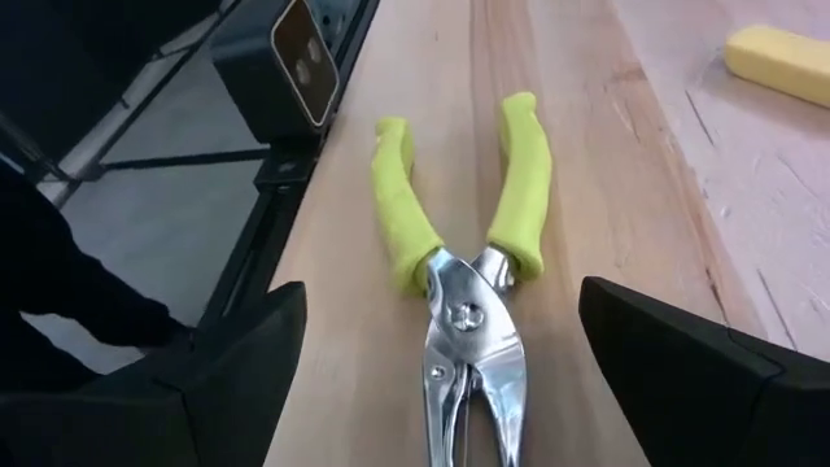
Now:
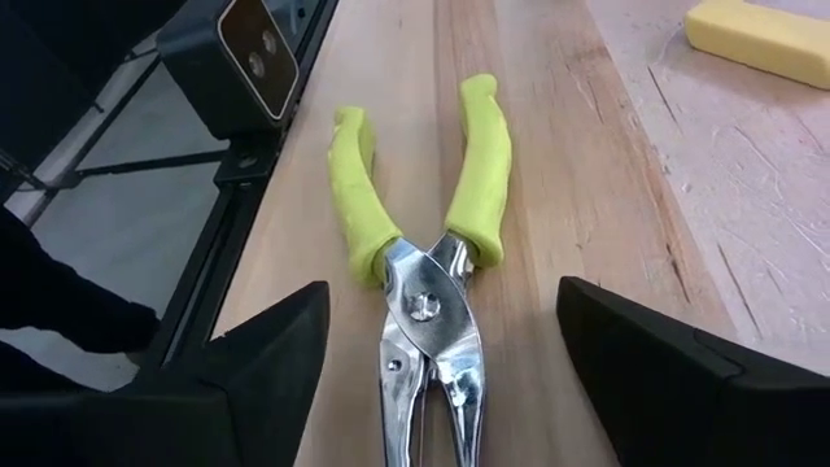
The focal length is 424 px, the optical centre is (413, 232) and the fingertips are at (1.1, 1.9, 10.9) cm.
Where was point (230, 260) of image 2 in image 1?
[269, 261]
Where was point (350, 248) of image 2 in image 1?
[394, 256]
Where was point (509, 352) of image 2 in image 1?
[551, 363]
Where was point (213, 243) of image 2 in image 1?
[252, 243]
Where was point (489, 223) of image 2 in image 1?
[530, 238]
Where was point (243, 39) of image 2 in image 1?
[290, 47]
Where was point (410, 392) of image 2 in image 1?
[453, 399]
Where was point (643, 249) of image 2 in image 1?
[682, 272]
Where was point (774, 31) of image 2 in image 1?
[817, 62]
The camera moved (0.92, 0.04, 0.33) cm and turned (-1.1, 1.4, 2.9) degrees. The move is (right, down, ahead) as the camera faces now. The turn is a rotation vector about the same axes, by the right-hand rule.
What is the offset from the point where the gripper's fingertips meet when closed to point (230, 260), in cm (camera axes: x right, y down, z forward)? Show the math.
Match in image 1: (269, 261)
Lens distortion: small
Corrected for the turn = (269, 261) rotated by (1.1, -1.4, -2.9) degrees = (259, 261)
Disparity in x = 259 - 230 = 29 px
Pixels from centre = 259 - 413 = -154 px
Depth = (focal length * move right - pixels from centre * move ahead) / disparity = (424 * 0.92 - (-154) * 0.33) / 29 = (390.08 - (-50.82)) / 29 = 440.9 / 29 = 15.2 cm
Right of the camera = (x - centre x) * depth / focal length = (230 - 413) * 15.2 / 424 = -6.6 cm
Down from the camera = (y - centre y) * depth / focal length = (260 - 232) * 15.2 / 424 = 1.0 cm
From the fingertips = (right, down, depth) - fingertips = (-6.6, 1.0, 15.2) - (1.1, 1.9, 10.9) = (-7.7, -0.9, 4.3) cm
Would closing now pinch that exact spot? no
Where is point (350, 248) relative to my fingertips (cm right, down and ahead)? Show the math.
Match in image 1: (394, 256)
Lens distortion: small
Corrected for the turn = (394, 256) rotated by (1.1, -1.4, -2.9) degrees = (385, 249)
Disparity in x = 385 - 350 = 35 px
Pixels from centre = 385 - 413 = -28 px
Depth = (focal length * move right - pixels from centre * move ahead) / disparity = (424 * 0.92 - (-28) * 0.33) / 35 = (390.08 - (-9.24)) / 35 = 399.32 / 35 = 11.4 cm
Right of the camera = (x - centre x) * depth / focal length = (350 - 413) * 11.4 / 424 = -1.7 cm
Down from the camera = (y - centre y) * depth / focal length = (248 - 232) * 11.4 / 424 = 0.4 cm
From the fingertips = (right, down, depth) - fingertips = (-1.7, 0.4, 11.4) - (1.1, 1.9, 10.9) = (-2.8, -1.5, 0.5) cm
Would closing now pinch that exact spot? maybe
